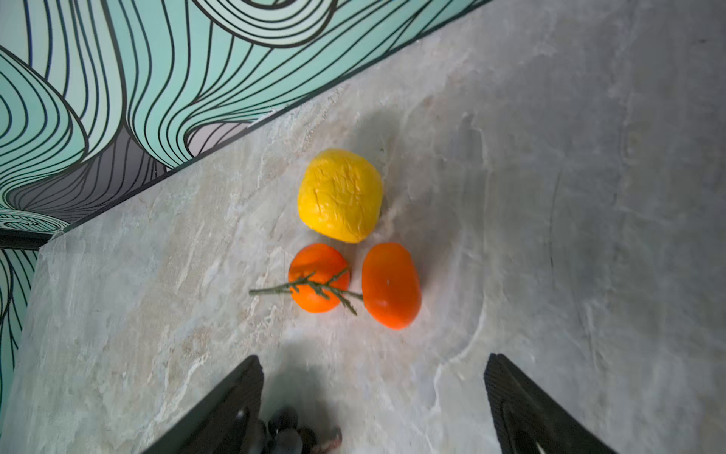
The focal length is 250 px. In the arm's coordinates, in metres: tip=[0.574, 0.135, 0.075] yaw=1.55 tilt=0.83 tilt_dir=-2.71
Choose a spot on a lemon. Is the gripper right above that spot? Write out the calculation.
Lemon: at (341, 188)
Spot straight below the gripper: (418, 343)
Gap right in the image ≈ -0.028 m
Gap up in the image ≈ 0.079 m
Image right, in the arm's axes = (cos(yaw), sin(yaw)) = (cos(1.55), sin(1.55)) = (0.021, 1.000)
Image up, in the arm's axes = (-sin(yaw), cos(yaw)) = (-1.000, 0.021)
Move = gap right × image right + gap up × image up = -0.028 × (0.021, 1.000) + 0.079 × (-1.000, 0.021) = (-0.080, -0.026) m
Goal = tip + move = (0.574, 0.135) + (-0.080, -0.026) = (0.494, 0.109) m
Distance to move = √((-0.080)² + (-0.026)²) = 0.084 m
Lined up (within 0.02 m)? 0.084 ≥ 0.02, so no
